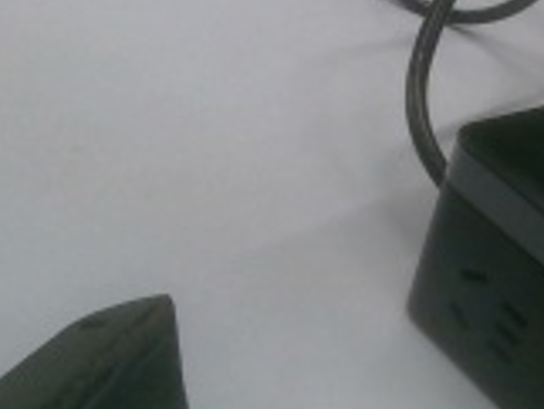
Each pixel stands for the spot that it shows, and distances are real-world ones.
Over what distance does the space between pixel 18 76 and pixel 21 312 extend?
110mm

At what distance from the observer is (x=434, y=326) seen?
0.189 meters

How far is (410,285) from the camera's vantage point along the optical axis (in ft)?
0.692

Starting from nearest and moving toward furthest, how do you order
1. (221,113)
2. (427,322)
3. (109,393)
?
(109,393)
(427,322)
(221,113)

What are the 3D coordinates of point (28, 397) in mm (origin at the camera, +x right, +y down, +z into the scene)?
(-20, 17, 67)

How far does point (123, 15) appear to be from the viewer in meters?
0.319

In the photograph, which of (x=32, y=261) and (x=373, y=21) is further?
(x=373, y=21)

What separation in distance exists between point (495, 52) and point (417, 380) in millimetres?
215

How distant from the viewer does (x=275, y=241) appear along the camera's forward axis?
220 millimetres

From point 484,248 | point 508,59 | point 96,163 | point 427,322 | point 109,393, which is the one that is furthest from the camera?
point 508,59

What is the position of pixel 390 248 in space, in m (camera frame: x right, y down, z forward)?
(0.036, 0.013, 0.223)

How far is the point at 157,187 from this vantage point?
0.235m

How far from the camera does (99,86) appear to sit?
0.903 feet

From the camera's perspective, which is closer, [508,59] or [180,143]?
[180,143]

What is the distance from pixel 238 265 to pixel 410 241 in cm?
5.4

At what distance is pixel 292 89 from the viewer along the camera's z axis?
29.1 centimetres

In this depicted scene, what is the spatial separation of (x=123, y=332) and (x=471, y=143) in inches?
4.29

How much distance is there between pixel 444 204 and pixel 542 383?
0.049 metres

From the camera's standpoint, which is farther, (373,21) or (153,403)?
(373,21)

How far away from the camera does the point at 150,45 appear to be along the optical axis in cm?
30.3

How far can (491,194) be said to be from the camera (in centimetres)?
16.0

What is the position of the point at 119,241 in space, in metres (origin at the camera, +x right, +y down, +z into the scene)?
(-0.040, 0.011, 0.214)

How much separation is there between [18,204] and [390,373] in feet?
0.371
